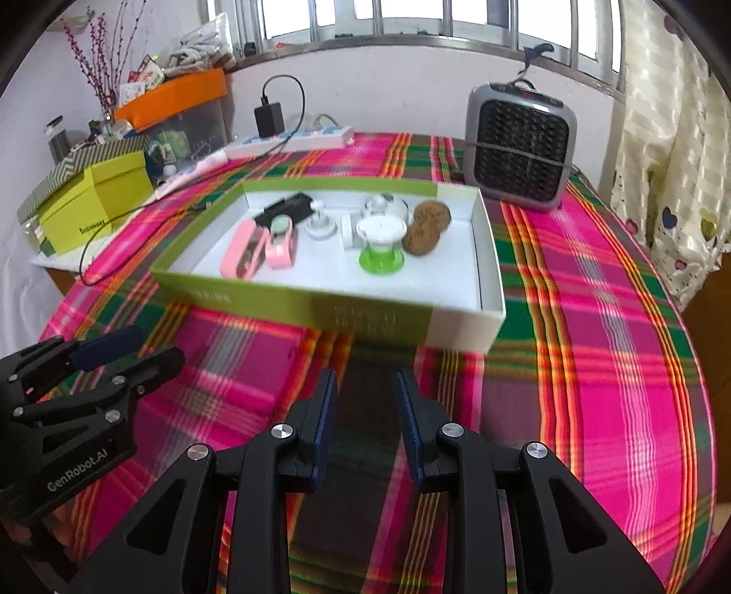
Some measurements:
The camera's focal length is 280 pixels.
Compared with the white lid at <381, 227>, is the small grey heater at <521, 146> closer to the camera? Format: JSON Answer: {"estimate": false}
Find the distance between the power strip at <292, 139> and the camera. (Unit: centimeters) Format: JSON Answer: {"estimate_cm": 41}
Tell me if the point at <209, 479> is beyond 3 centimetres from the camera. Format: JSON Answer: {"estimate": true}
Could you estimate how far the point at <214, 183> is from the camera in centimeters? Format: JSON Answer: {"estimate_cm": 36}
does the camera sit more than 4 centimetres from the point at <140, 386>
Format: JSON Answer: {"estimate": true}
The point at <494, 197> is how far from the camera in centimeters? Format: JSON Answer: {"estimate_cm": 26}
